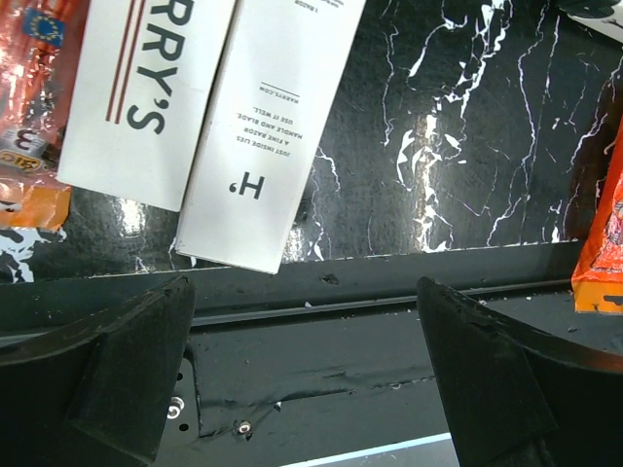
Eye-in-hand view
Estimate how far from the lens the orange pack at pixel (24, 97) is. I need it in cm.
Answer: That's 16.9 cm.
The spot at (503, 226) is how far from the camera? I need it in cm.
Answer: Its depth is about 28.1 cm.
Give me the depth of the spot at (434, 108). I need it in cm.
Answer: It's 24.4 cm away.
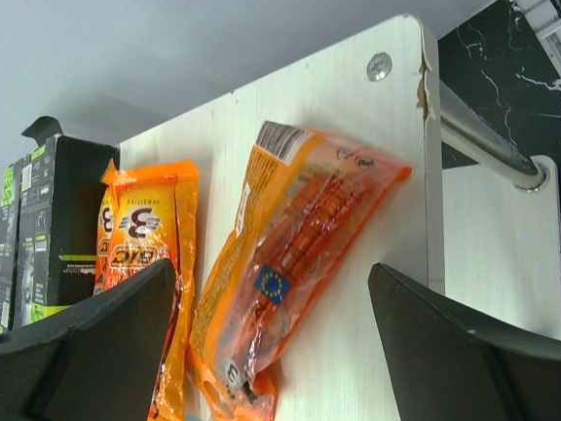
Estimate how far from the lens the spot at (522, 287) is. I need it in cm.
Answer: That's 35.9 cm.
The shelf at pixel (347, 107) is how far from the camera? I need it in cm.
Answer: Its depth is about 17.1 cm.
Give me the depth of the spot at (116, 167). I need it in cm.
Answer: It's 33.5 cm away.
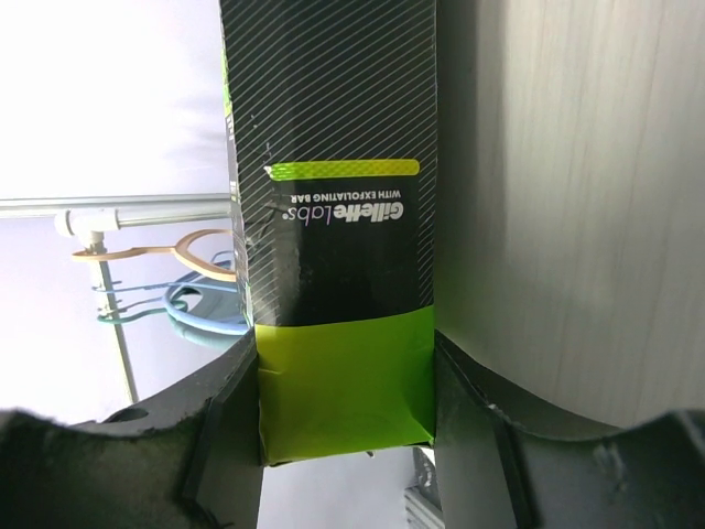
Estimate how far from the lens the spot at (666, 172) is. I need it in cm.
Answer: That's 7.9 cm.
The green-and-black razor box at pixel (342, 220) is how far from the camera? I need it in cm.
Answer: Its depth is about 10.3 cm.
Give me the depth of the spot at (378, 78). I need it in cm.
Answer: It's 9.9 cm away.
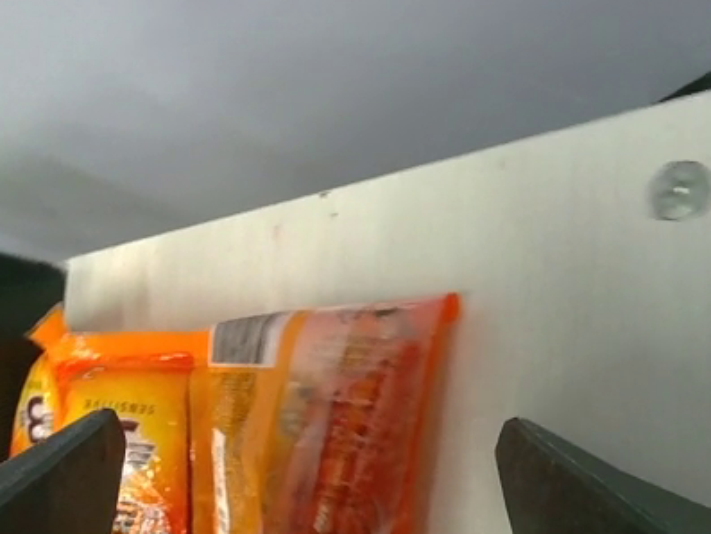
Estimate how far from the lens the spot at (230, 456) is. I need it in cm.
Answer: That's 17.8 cm.
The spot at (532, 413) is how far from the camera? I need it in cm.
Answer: Its depth is about 15.0 cm.
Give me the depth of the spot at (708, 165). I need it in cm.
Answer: It's 14.0 cm away.
